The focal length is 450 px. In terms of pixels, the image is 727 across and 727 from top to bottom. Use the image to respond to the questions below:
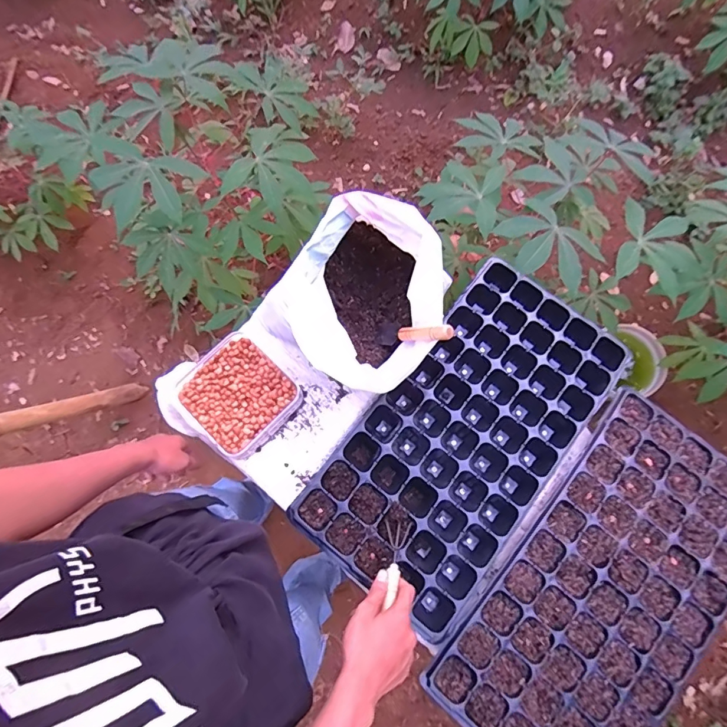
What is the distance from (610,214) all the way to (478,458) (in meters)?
1.214

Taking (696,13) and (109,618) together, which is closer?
(109,618)

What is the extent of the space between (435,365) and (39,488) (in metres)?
0.540

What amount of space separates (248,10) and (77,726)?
2205 millimetres

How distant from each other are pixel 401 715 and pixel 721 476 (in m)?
1.201

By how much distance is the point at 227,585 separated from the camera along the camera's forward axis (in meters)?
0.448

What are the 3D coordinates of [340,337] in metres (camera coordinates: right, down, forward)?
(-0.031, -0.035, 0.603)

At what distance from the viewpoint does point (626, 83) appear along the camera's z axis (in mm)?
1635

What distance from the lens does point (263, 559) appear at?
0.553m

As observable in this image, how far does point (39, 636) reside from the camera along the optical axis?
246 millimetres

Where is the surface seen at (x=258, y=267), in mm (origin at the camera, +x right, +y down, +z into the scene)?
(-283, -259, 1202)

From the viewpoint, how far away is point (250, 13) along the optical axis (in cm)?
176.5

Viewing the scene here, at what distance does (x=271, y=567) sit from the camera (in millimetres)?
560

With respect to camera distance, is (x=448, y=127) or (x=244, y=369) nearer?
(x=244, y=369)

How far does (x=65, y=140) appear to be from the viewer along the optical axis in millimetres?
918

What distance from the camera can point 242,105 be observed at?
5.217 ft

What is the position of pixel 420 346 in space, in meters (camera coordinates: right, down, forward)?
(0.077, -0.023, 0.602)

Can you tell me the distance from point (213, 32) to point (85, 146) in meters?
1.178

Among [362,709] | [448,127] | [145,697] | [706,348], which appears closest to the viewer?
[145,697]

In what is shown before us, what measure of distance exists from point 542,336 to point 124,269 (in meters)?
1.334

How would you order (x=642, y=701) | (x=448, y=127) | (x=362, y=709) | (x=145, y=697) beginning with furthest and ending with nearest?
(x=448, y=127) > (x=642, y=701) > (x=362, y=709) > (x=145, y=697)

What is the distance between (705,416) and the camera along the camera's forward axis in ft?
4.408

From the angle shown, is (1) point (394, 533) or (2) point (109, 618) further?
(1) point (394, 533)
